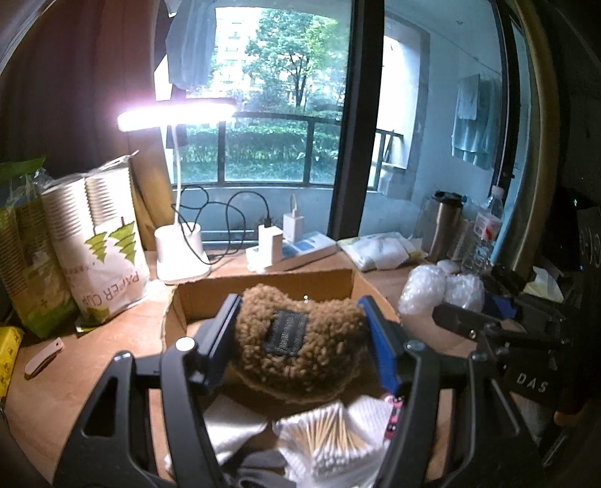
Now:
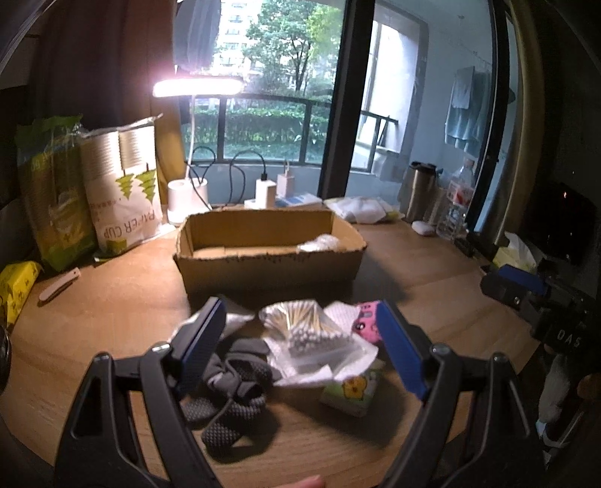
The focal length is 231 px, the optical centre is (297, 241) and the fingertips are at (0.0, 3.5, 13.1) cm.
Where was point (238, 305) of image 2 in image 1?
[245, 407]
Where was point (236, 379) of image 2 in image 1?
out of view
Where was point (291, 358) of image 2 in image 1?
[315, 483]
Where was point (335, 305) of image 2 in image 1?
[362, 401]
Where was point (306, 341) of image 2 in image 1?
[332, 466]
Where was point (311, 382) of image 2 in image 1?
out of view
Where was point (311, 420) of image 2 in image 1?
out of view
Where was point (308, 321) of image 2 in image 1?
[333, 437]
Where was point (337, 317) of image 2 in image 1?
[367, 420]
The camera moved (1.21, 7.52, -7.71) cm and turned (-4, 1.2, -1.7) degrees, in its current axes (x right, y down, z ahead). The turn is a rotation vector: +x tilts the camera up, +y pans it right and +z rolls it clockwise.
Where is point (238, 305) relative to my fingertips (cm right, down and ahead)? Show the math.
In image 1: (245, 407)
Lens distortion: too large to triangulate
Depth by eye ~ 27.3 cm
Right of the camera ~ -7.4 cm
Down from the camera ~ 7.9 cm
From the fingertips = (right, down, depth) - fingertips = (-7.4, 7.9, 27.3) - (0.0, 3.5, 13.1) = (-7.4, 4.4, 14.2) cm
Between the fingers? no
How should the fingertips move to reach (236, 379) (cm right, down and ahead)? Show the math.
In image 1: out of view, so can't triangulate
Depth by eye ~ 17.1 cm
Right of the camera ~ -5.4 cm
Down from the camera ~ 12.1 cm
From the fingertips = (right, down, depth) - fingertips = (-5.4, 12.1, 17.1) - (0.0, 3.5, 13.1) = (-5.4, 8.6, 4.0) cm
Between the fingers? no
